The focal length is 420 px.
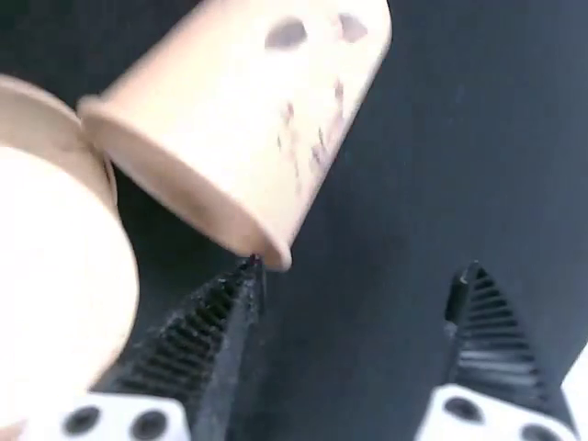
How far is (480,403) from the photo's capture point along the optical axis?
75mm

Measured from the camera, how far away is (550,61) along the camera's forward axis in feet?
1.003

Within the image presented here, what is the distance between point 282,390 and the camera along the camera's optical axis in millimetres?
226

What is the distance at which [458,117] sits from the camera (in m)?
0.259

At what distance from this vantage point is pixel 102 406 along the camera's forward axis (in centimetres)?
7.6

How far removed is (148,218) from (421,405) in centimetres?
25.1

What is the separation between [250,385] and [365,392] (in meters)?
0.091

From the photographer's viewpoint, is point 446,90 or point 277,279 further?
point 446,90

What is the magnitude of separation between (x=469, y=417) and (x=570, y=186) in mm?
368

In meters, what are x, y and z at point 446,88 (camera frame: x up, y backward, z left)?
(0.074, -0.247, -0.093)

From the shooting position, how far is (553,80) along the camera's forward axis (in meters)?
0.313

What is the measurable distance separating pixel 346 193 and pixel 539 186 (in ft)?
0.678

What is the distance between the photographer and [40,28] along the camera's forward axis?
0.429 ft

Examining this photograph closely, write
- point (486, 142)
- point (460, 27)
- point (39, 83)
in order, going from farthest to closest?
point (486, 142), point (460, 27), point (39, 83)

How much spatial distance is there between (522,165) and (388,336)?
16.7 centimetres

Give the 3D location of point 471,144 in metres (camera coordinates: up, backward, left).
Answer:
(0.045, -0.274, -0.119)

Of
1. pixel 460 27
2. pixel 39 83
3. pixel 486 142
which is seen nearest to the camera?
pixel 39 83

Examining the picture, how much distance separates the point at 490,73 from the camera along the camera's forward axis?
0.879 feet

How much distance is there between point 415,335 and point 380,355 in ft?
0.108

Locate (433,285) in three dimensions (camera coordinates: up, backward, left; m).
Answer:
(-0.048, -0.283, -0.098)

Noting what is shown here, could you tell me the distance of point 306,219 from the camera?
8.23 inches

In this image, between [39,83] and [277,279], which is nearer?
[39,83]

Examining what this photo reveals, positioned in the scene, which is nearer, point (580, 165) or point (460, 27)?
point (460, 27)
